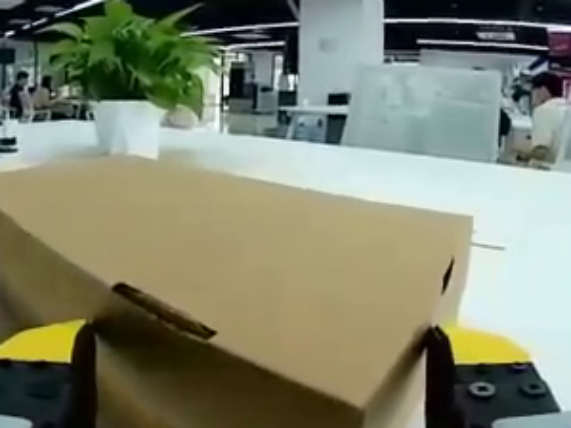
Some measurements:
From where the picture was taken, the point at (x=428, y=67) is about 1.05 m away.
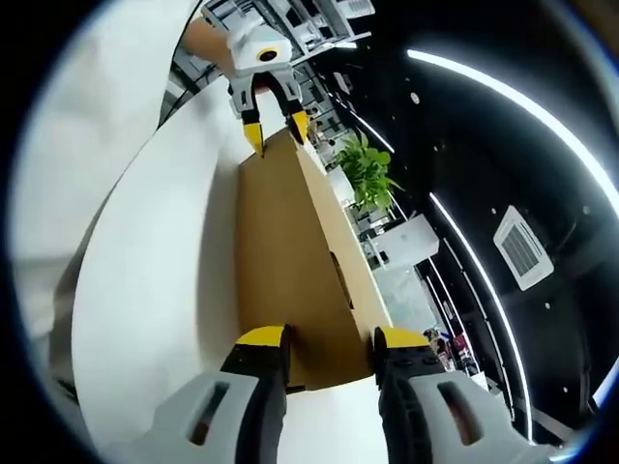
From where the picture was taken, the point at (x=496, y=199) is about 2.09 m away.
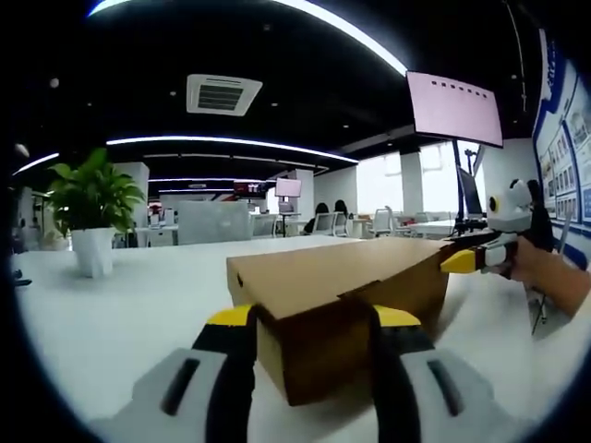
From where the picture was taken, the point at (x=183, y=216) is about 0.94 m away.
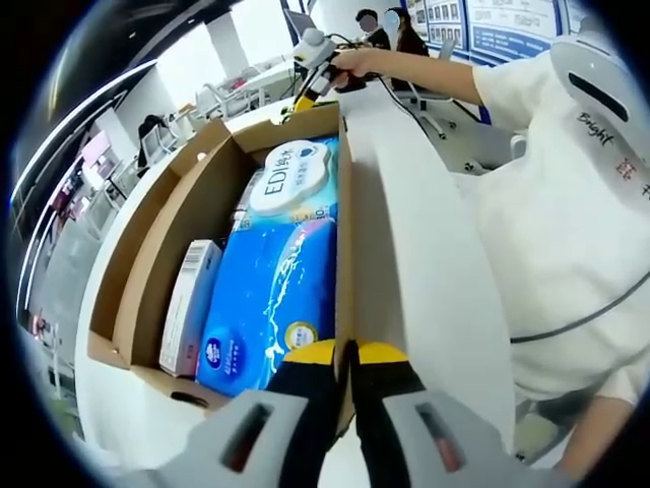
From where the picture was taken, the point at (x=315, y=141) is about 0.24 m away.
